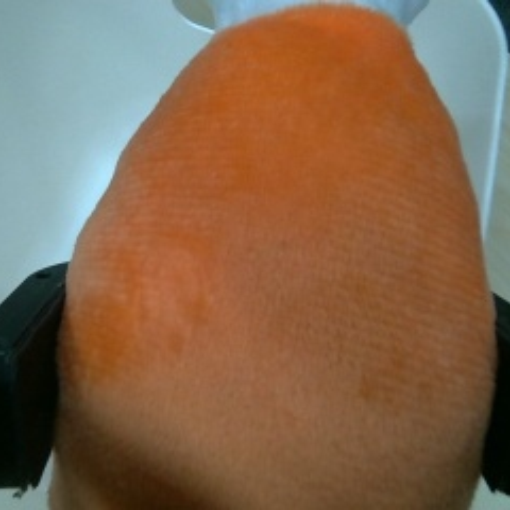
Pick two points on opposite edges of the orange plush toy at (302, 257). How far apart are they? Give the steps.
True size ≈ 6.6 cm
Edge pixels: (73, 257), (483, 257)
Size in the image = 483 − 73 = 410 px
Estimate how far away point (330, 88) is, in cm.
7.1
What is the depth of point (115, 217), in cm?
7.3
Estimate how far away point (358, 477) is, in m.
0.061
